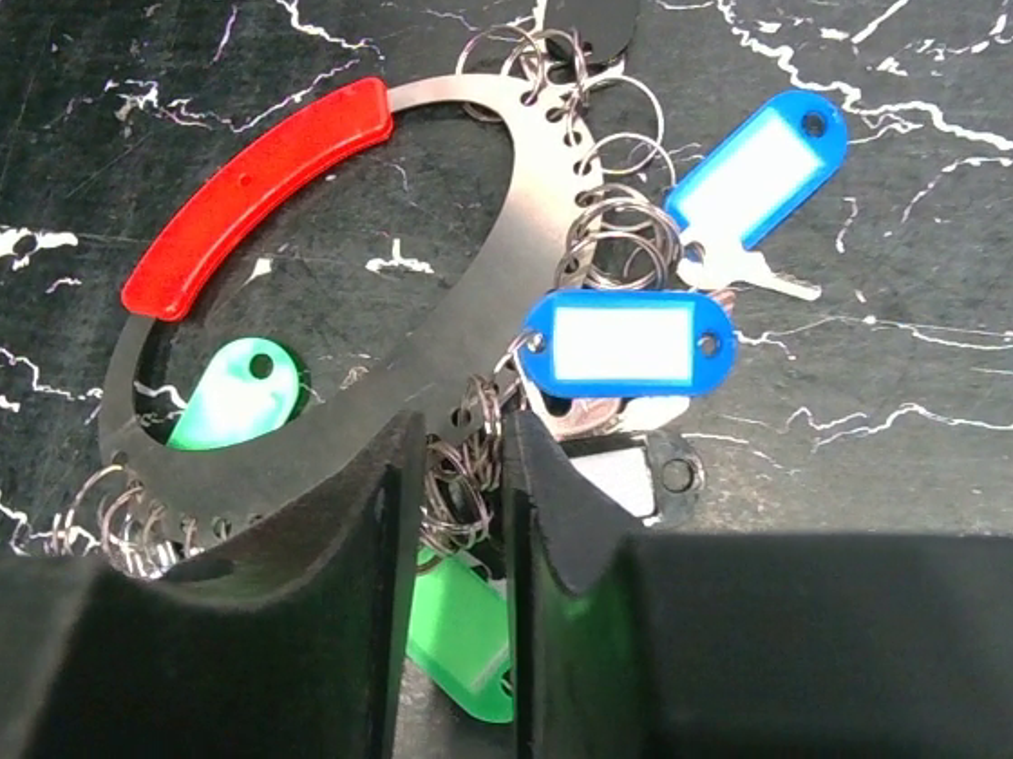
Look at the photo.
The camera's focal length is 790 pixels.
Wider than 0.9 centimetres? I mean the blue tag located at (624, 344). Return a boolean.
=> True
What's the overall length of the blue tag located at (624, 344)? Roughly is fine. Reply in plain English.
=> 5 centimetres.
